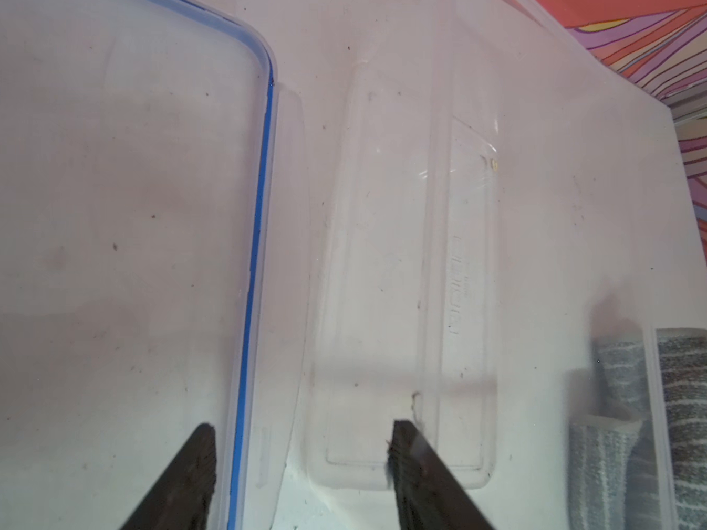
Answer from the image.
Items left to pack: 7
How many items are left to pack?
7 items

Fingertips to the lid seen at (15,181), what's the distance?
5 inches from the fingertips.

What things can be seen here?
Clear plastic containers, a blue seal, grey striped fabric, a colourful pattern and two dark gripper fingers

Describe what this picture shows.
Two dark gripper fingers reach over clear plastic containers or lids, one edged with a blue strip, with grey striped fabric at the lower right and a colourful pattern in the top right corner.

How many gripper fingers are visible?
Two

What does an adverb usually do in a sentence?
It usually describes a verb, an adjective or another adverb.

